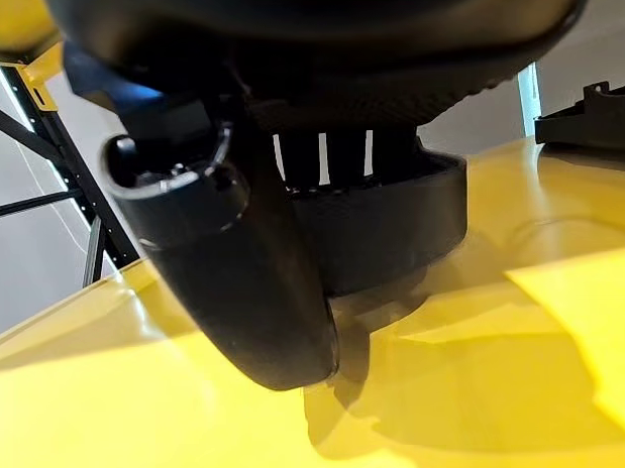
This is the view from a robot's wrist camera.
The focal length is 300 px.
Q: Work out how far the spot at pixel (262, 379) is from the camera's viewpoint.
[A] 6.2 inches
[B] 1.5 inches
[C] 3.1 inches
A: C
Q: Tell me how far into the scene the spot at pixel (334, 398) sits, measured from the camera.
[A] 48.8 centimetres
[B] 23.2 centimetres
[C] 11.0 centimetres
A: C
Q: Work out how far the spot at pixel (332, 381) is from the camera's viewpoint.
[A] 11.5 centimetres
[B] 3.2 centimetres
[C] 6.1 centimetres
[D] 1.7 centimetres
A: A
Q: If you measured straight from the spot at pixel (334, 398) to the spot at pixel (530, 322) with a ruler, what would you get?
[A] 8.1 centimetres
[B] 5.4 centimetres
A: A
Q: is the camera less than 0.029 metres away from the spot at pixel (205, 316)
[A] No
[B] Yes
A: A
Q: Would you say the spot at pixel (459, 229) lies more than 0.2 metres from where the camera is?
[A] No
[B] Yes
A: A
